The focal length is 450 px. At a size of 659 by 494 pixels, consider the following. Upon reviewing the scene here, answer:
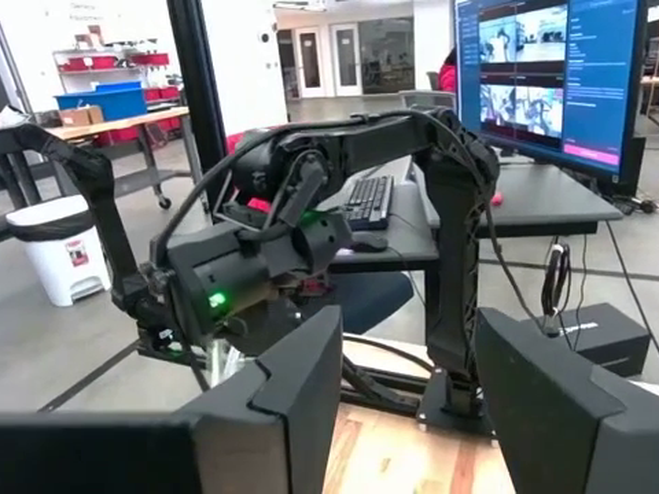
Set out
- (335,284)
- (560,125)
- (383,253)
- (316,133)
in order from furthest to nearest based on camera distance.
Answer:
1. (335,284)
2. (383,253)
3. (560,125)
4. (316,133)

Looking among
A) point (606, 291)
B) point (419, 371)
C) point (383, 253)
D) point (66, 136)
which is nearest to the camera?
point (419, 371)

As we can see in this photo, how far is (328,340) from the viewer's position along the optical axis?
0.282 feet

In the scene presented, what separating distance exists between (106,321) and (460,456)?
100.73 inches

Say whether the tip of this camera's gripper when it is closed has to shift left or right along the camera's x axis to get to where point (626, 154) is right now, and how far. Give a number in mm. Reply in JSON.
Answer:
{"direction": "right", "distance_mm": 529}

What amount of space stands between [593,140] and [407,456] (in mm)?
689

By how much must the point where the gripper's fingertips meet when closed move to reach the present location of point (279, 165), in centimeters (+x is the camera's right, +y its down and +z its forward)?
(-5.6, -7.9, 22.5)

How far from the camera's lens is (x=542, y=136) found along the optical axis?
3.246 ft

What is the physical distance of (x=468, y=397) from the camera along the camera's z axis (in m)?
0.634

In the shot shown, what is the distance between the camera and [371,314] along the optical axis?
60.84 inches

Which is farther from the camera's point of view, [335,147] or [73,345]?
[73,345]

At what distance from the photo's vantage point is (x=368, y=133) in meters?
0.371

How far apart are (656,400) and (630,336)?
2.050 metres

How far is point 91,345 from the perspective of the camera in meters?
2.496

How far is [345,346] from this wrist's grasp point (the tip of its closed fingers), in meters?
0.776

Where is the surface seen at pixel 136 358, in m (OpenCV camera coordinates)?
(-0.968, 0.565, 2.324)

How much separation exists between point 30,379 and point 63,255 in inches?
33.79

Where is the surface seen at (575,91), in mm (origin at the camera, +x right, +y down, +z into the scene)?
(499, -316, 857)

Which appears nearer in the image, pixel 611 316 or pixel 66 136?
pixel 611 316

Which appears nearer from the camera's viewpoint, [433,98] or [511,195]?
[511,195]

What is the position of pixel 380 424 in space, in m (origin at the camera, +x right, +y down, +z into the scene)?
(0.080, 0.274, 0.680)

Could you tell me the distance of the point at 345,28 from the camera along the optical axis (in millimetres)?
4908

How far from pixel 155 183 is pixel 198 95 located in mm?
3535

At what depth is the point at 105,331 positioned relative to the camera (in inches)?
102.32

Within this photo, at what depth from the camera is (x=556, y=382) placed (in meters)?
0.065

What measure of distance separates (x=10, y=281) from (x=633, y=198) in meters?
4.932

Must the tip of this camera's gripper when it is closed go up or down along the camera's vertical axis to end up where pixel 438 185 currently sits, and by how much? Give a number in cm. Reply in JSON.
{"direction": "up", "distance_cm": 9.0}
